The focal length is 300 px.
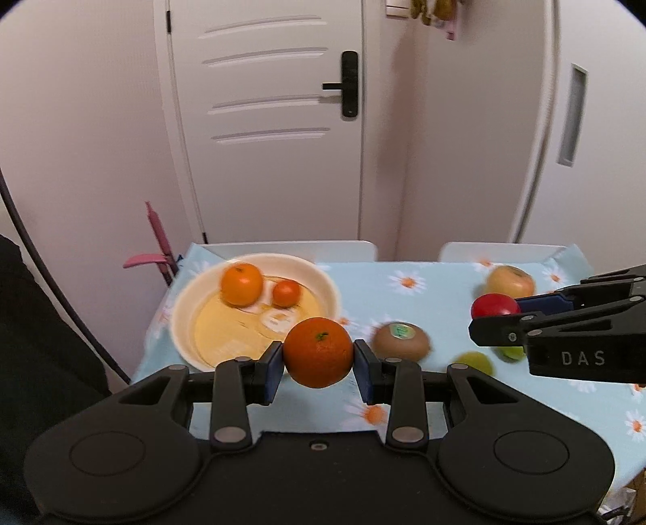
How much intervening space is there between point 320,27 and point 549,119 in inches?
35.88

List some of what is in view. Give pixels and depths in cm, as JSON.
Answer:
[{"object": "small orange", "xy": [318, 352], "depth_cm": 13.2}, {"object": "worktop", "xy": [444, 283], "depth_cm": 40.7}, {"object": "cream bowl", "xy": [323, 283], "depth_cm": 37.2}]

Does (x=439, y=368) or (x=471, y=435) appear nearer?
(x=471, y=435)

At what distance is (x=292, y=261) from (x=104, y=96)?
859 millimetres

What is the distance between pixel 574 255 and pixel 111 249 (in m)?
1.18

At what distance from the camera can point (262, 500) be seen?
4.2cm

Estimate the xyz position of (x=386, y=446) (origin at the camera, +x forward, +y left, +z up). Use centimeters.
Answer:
(5.7, -1.5, -3.7)

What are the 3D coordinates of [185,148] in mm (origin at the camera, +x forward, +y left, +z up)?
(1129, 584, 573)

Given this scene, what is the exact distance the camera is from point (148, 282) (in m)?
1.02

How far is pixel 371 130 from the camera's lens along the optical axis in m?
1.10

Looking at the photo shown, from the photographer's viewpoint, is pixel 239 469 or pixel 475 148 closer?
pixel 239 469

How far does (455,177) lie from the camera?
0.73 m

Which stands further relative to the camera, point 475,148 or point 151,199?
point 151,199

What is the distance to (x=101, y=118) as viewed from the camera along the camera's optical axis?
2.090ft

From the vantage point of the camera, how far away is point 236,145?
1141 mm

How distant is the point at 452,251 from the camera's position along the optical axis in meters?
0.43

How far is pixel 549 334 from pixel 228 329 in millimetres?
325

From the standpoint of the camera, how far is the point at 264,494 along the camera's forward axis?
1.73 inches
